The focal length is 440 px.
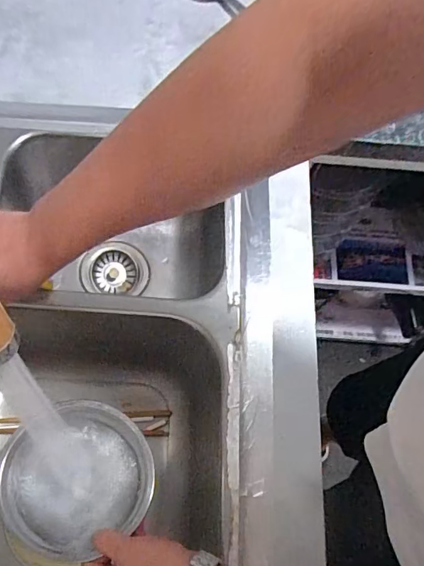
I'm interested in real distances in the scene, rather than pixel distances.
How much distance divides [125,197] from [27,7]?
23.83 inches

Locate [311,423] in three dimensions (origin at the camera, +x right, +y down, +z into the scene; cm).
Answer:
(11.4, 16.7, 51.1)

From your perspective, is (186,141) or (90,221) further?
(90,221)

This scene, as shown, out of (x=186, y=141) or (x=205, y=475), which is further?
(x=205, y=475)

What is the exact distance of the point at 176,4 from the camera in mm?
816

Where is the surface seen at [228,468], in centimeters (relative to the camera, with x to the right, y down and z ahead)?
(1.9, 20.8, 46.5)

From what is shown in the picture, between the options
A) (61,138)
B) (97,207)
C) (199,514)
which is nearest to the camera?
(97,207)

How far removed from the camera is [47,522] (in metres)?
0.390

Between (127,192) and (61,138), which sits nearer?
(127,192)

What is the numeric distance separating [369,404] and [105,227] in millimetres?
747

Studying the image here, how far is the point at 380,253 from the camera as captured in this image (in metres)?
1.219

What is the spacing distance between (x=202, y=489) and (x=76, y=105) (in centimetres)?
57.7

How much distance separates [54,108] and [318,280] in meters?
0.718

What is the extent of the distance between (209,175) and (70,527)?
0.356 meters

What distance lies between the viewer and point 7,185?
0.661 meters

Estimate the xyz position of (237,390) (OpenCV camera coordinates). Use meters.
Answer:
(0.028, 0.128, 0.508)

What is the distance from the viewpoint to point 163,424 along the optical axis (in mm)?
632

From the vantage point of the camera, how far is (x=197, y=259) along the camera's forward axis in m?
0.749

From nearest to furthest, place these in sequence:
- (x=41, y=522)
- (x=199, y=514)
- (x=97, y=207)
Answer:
(x=97, y=207)
(x=41, y=522)
(x=199, y=514)

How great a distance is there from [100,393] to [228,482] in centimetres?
27.4

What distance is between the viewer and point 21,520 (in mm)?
383

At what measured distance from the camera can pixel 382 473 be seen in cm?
47.8

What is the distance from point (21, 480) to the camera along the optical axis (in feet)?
1.323
